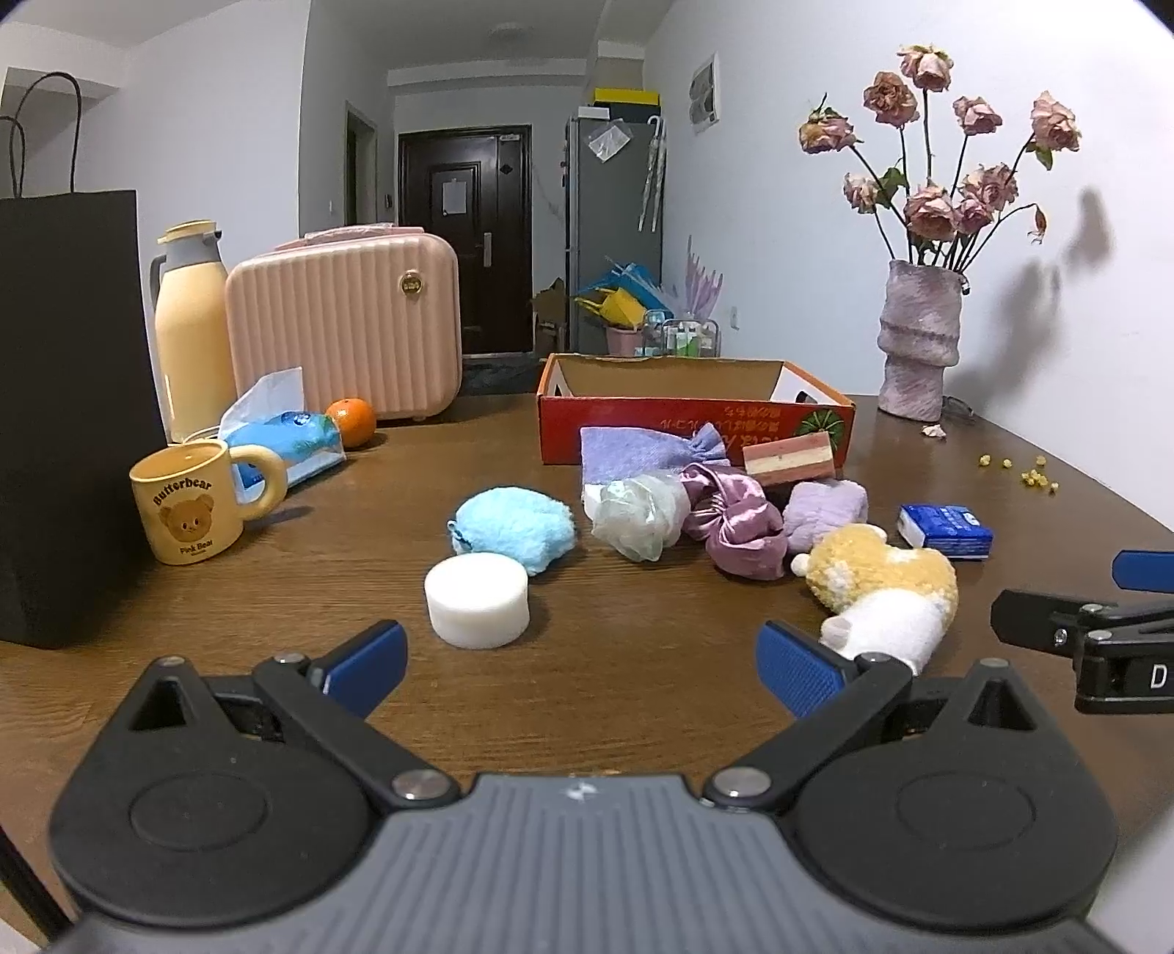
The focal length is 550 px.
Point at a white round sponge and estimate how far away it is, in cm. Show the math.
Location: (475, 594)
Endpoints: (427, 602), (526, 599)
Size in pixels = √((526 − 427)² + (602 − 599)²) = 99 px
Real size ≈ 5.6 cm
Depth = focal length × real size ÷ size in pixels = 550 × 5.6 ÷ 99 = 31.1 cm
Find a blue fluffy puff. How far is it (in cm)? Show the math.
Location: (519, 525)
Endpoints: (457, 510), (574, 545)
Size in pixels = √((574 − 457)² + (545 − 510)²) = 122 px
Real size ≈ 8.5 cm
Depth = focal length × real size ÷ size in pixels = 550 × 8.5 ÷ 122 = 38.3 cm
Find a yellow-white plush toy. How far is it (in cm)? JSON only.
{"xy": [894, 601], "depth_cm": 25.2}
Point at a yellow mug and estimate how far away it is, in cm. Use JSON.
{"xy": [193, 514], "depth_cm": 35.3}
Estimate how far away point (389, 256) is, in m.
0.575
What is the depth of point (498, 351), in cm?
493.5
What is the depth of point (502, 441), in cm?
61.6
